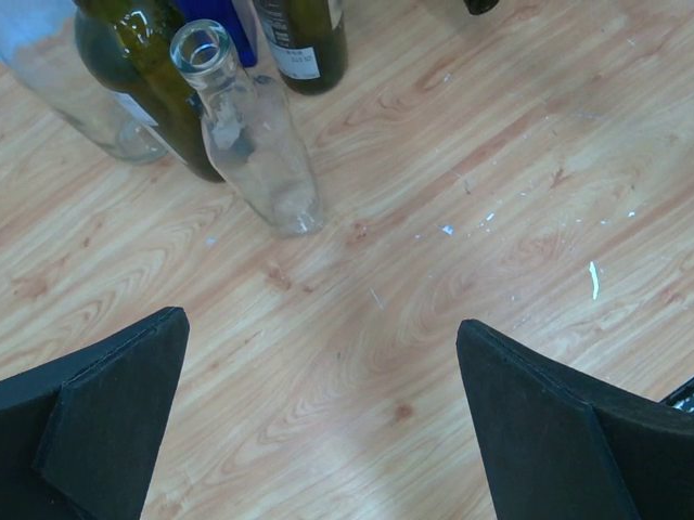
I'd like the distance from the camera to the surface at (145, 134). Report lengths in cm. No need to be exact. Looks like 44 cm.
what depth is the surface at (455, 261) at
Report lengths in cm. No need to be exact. Close to 44 cm.
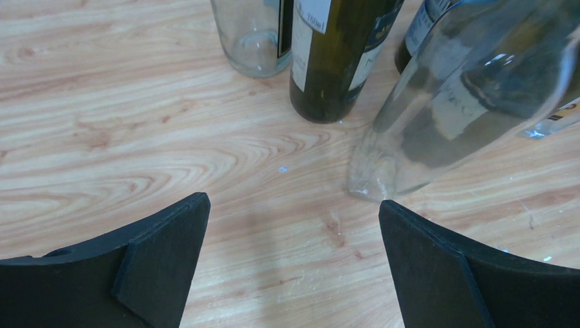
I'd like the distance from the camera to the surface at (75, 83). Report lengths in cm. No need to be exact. Looks like 32 cm.
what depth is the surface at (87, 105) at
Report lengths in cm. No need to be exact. Close to 31 cm.
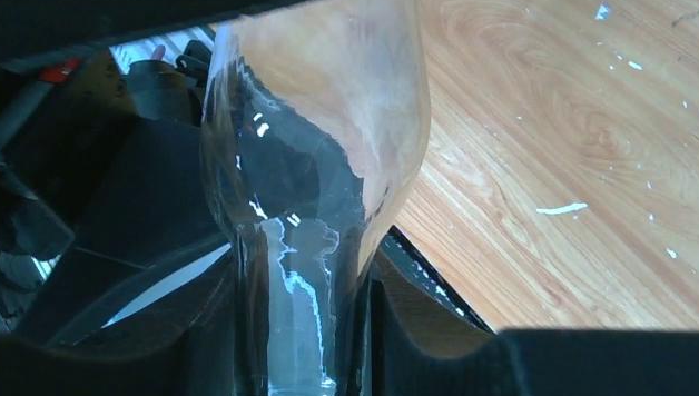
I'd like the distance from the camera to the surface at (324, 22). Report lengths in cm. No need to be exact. Looks like 10 cm.
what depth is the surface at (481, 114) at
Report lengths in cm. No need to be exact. Close to 38 cm.
